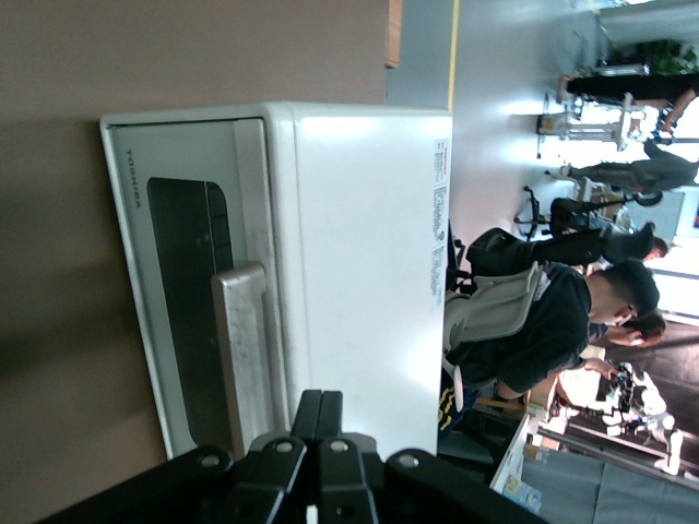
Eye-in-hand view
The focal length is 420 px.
Of the point at x=435, y=479 and the oven door at x=180, y=272, the one nearer the lens is the point at x=435, y=479.
Measured from the camera, the point at x=557, y=502 is 218.9 cm away.
Out of the point at x=359, y=248 and the point at x=44, y=474, the one further from the camera is the point at x=44, y=474.
